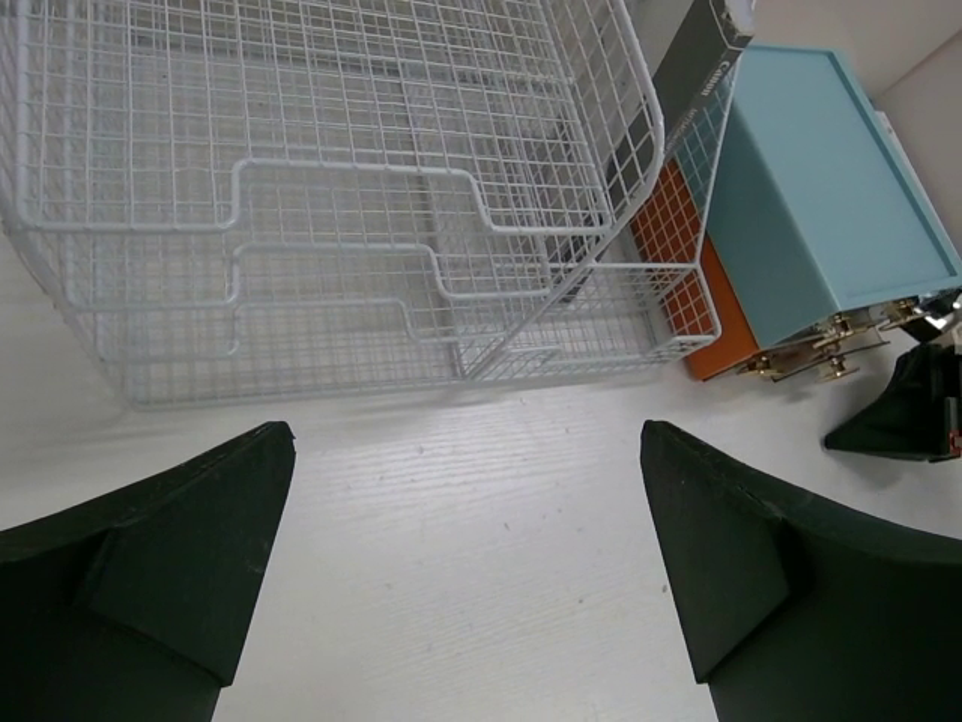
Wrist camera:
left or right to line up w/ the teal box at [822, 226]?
Right.

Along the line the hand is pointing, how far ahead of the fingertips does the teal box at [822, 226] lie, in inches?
10.0 in.

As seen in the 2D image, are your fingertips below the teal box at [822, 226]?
Yes.

